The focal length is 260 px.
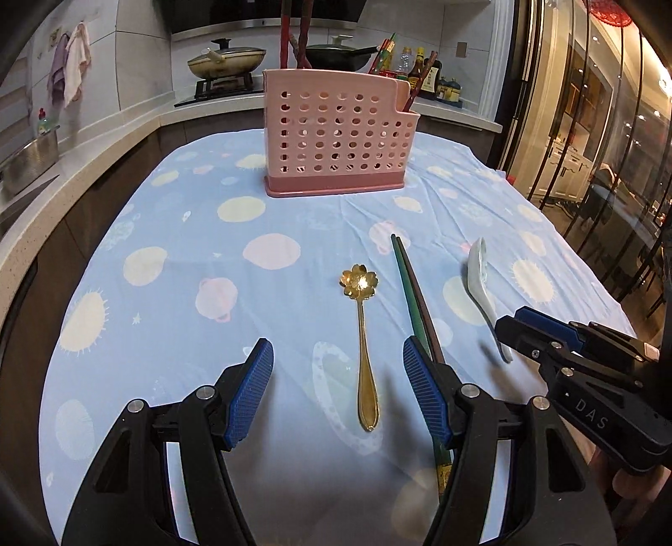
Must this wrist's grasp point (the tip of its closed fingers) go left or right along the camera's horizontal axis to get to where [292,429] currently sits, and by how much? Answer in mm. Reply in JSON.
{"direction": "left", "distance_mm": 23}

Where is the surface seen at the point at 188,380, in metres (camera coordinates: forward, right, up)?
(0.129, -0.090, -0.065)

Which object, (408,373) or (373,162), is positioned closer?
(408,373)

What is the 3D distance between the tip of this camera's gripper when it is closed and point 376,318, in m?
0.05

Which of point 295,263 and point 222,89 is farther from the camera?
point 222,89

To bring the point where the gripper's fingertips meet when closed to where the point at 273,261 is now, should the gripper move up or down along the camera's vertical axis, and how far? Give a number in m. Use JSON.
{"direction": "up", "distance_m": 0.044}

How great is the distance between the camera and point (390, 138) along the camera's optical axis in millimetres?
272

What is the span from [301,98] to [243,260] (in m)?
0.17

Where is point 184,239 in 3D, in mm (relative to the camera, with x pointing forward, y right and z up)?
(216, -146, 32)

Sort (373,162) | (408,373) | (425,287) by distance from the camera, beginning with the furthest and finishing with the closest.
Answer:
1. (373,162)
2. (425,287)
3. (408,373)

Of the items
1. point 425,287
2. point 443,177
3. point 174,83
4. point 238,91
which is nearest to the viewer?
point 425,287

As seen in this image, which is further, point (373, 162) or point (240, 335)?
point (373, 162)

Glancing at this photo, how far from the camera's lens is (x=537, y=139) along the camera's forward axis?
149.3 centimetres

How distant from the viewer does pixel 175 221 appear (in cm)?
23.6

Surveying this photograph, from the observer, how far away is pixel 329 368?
0.482 feet

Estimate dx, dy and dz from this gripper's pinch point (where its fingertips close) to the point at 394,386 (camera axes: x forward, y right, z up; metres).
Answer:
(0.011, 0.035, -0.033)

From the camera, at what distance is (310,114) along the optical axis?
225 mm

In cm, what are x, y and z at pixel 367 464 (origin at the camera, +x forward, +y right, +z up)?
(10.7, 1.6, -10.0)

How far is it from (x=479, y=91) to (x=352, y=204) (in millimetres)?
1176

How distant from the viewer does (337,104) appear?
22.2 centimetres

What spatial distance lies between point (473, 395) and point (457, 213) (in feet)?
0.89

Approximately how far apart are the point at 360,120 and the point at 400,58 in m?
1.25

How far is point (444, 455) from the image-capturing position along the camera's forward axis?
0.11 meters

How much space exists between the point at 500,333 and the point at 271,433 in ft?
0.49

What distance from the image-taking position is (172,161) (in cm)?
36.2

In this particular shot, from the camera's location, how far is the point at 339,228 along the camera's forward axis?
0.24 metres

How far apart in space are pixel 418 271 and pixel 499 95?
1168 millimetres
